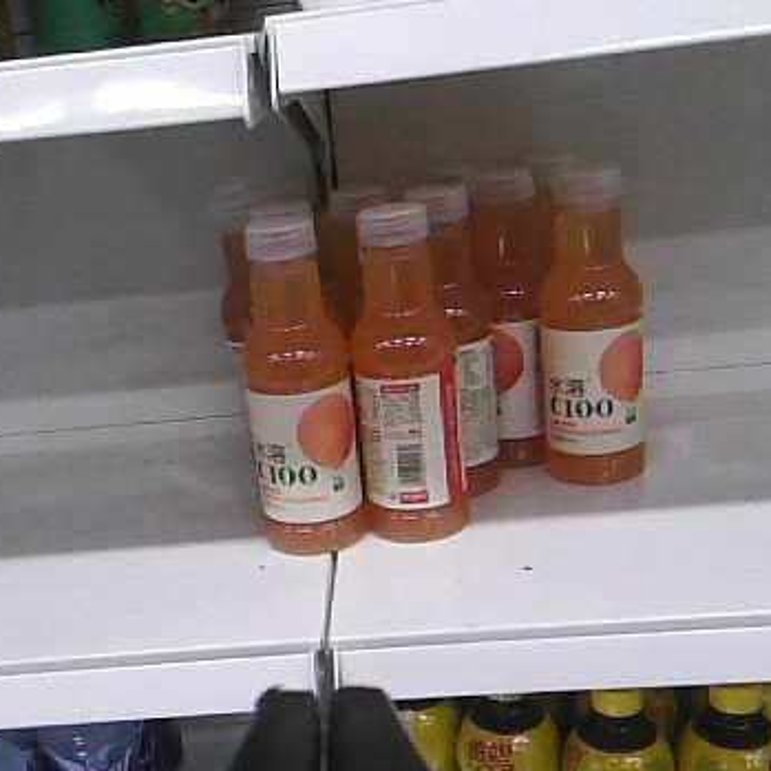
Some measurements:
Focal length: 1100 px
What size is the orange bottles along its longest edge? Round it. 20 cm
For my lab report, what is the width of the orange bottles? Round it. 6 cm
